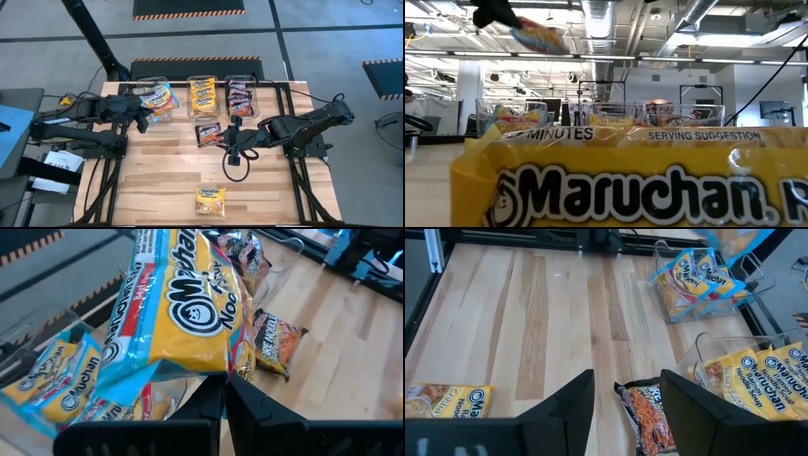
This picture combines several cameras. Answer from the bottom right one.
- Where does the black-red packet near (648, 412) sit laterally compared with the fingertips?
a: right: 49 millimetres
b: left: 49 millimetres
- a
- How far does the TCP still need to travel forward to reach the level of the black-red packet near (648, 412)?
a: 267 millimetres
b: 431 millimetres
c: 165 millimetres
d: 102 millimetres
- c
